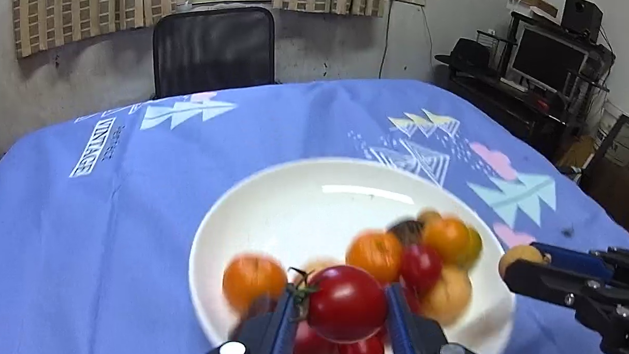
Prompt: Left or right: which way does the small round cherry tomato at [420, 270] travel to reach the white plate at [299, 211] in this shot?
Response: Left

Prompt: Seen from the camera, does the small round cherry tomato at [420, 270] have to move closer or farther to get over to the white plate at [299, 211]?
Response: Farther

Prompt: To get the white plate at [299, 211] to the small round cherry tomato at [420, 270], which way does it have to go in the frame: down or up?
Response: Down

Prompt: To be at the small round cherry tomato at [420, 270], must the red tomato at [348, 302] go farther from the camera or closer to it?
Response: Farther

